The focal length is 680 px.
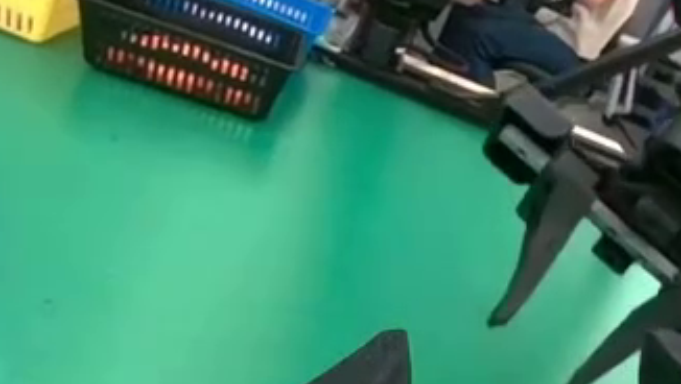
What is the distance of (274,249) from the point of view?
41.6 cm

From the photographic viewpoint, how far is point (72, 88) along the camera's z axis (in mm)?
514

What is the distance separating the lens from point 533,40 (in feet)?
6.954

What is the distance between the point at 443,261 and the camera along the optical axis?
46.8 cm

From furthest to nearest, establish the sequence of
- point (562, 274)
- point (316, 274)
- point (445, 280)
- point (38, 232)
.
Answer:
point (562, 274) → point (445, 280) → point (316, 274) → point (38, 232)

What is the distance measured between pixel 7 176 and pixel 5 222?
0.142 ft

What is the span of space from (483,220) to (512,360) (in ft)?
0.597

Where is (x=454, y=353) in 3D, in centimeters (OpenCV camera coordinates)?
(6.6, 9.3, 38.0)

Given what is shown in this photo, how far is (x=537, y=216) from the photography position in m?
0.328

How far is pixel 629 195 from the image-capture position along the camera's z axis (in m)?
0.313

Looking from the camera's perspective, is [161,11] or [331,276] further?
[161,11]

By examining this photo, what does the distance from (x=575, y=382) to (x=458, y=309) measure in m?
0.111

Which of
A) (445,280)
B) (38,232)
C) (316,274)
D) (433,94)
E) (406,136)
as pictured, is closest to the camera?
(38,232)

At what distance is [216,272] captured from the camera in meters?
0.378

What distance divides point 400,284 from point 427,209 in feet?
0.401

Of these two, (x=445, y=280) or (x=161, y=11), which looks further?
(x=161, y=11)

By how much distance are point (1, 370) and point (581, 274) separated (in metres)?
0.403

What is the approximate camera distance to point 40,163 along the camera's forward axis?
0.418m

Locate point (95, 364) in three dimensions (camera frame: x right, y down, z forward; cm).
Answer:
(-9.9, 7.2, 29.6)

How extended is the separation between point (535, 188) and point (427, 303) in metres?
0.121

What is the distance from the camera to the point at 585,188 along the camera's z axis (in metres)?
0.316

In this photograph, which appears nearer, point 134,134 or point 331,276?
point 331,276

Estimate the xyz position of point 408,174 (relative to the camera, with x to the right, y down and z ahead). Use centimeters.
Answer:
(6.0, -1.5, 58.0)
